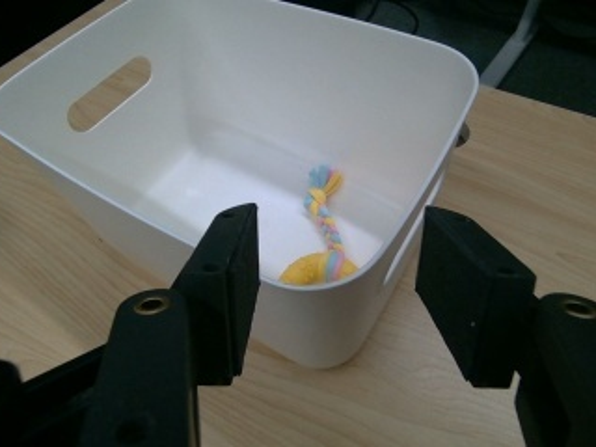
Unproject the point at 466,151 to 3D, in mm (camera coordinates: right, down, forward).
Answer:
(160, -68, 380)

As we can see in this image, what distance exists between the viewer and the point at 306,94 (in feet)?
1.069

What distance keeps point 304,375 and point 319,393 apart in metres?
0.016

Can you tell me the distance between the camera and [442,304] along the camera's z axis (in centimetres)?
9.1

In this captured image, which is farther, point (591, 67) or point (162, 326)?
point (591, 67)

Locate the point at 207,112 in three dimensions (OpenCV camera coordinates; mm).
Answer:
(-88, -108, 396)

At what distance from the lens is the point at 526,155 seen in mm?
371

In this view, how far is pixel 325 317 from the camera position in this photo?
0.183 m

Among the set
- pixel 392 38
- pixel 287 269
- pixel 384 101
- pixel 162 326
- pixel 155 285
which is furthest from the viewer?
pixel 155 285

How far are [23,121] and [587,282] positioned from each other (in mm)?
414

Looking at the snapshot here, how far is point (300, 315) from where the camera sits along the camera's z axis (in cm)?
18.3

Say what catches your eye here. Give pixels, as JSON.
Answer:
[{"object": "rope toy", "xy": [328, 224]}]

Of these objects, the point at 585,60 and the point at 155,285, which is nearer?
the point at 155,285

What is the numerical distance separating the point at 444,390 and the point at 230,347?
23.4 cm

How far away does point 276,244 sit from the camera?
33.9cm

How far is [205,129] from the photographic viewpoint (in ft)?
1.330

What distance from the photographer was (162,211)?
37.1cm

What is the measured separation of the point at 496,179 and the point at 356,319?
9.05 inches
